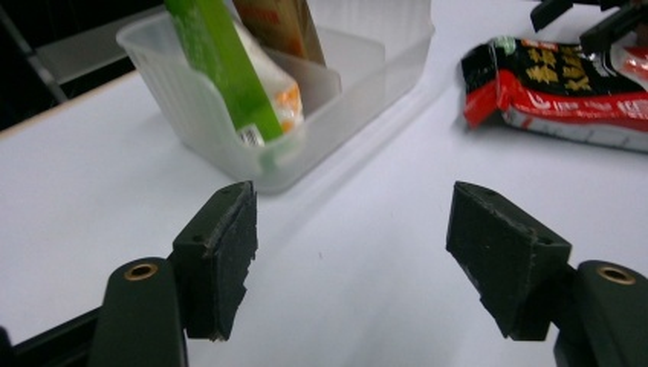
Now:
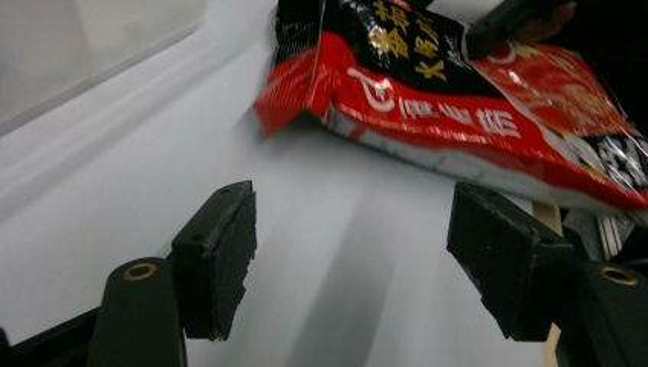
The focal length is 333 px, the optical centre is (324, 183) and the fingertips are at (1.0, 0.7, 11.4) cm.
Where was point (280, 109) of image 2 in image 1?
[481, 111]
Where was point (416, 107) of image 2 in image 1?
[566, 105]
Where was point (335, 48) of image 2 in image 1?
[508, 77]
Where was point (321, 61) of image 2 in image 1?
[502, 84]
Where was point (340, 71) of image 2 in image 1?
[513, 88]
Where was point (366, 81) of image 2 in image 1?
[530, 93]
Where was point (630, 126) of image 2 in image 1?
out of view
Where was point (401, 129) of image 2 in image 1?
[556, 115]
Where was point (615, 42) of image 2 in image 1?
out of view
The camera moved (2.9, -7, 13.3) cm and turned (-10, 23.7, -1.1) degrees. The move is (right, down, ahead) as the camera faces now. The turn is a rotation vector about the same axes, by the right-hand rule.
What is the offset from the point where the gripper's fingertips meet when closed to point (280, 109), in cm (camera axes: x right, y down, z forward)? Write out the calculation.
Match in image 1: (481, 111)
Lens distortion: small
Corrected for the turn = (481, 111) rotated by (10, -23.7, 1.1) degrees = (338, 59)
Shift in x = 338 − 280 = 58 px
Pixels from centre = 338 − 324 = 14 px
Depth = (focal length × move right − pixels from centre × move ahead) ÷ shift = (333 × 2.9 − 14 × 13.3) ÷ 58 = (965.7 − 186.2) ÷ 58 = 779.5 ÷ 58 = 13.4 cm
Right of the camera = (x − centre x) × depth ÷ focal length = (280 − 324) × 13.4 ÷ 333 = -1.8 cm
Down from the camera = (y − centre y) × depth ÷ focal length = (109 − 183) × 13.4 ÷ 333 = -3.0 cm
From the fingertips = (right, down, depth) − fingertips = (-1.8, -3.0, 13.4) − (1.0, 0.7, 11.4) = (-2.8, -3.7, 2.0) cm
Between the fingers? no
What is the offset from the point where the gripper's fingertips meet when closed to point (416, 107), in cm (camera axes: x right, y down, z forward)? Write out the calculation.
Match in image 1: (566, 105)
Lens distortion: small
Corrected for the turn = (566, 105) rotated by (10, -23.7, 1.1) degrees = (405, 63)
Shift in y = 63 − 107 = -44 px
Pixels from centre = 63 − 183 = -120 px
Depth = (focal length × move down − pixels from centre × move ahead) ÷ shift = (333 × (-7) − (-120) × 13.3) ÷ (-44) = (-2331 − (-1596)) ÷ (-44) = -735 ÷ (-44) = 16.7 cm
Right of the camera = (x − centre x) × depth ÷ focal length = (416 − 324) × 16.7 ÷ 333 = 4.6 cm
Down from the camera = (y − centre y) × depth ÷ focal length = (107 − 183) × 16.7 ÷ 333 = -3.8 cm
From the fingertips = (right, down, depth) − fingertips = (4.6, -3.8, 16.7) − (1.0, 0.7, 11.4) = (3.6, -4.5, 5.3) cm
Between the fingers? no
